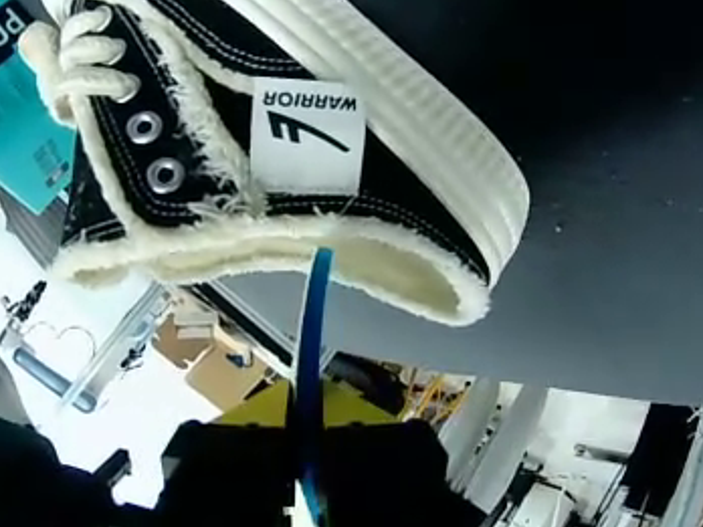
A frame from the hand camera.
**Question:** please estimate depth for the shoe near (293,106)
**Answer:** ~0.117 meters

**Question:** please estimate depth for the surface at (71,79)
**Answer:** ~0.108 meters

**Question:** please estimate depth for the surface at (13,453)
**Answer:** ~0.123 meters

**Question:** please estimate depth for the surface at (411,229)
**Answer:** ~0.134 meters

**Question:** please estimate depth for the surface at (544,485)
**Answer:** ~3.323 meters

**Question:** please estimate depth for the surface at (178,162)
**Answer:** ~0.114 meters

